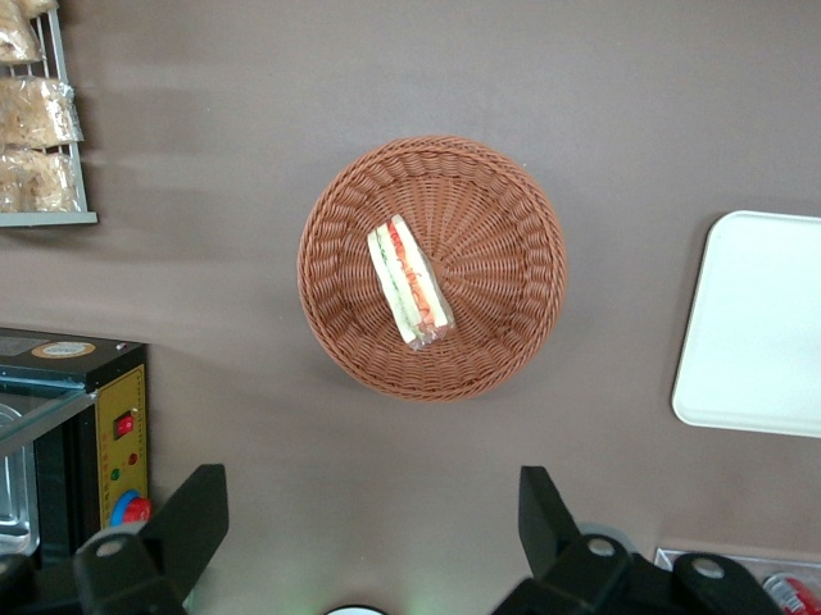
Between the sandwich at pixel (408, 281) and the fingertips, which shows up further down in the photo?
In the photo, the fingertips appear further down.

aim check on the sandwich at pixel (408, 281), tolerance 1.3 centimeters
No.

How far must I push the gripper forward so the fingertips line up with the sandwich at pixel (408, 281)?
Estimated 0.358 meters.

